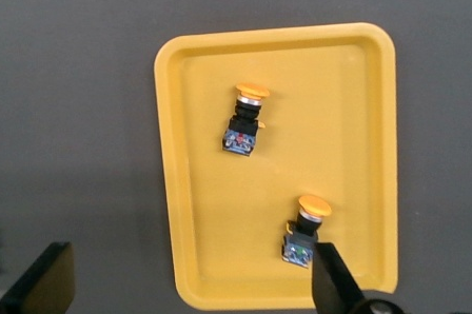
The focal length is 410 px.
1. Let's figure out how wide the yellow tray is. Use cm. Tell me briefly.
The yellow tray measures 26.9 centimeters across.
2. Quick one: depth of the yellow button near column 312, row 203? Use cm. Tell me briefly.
Measured from the camera, the yellow button near column 312, row 203 is 47.7 centimeters away.
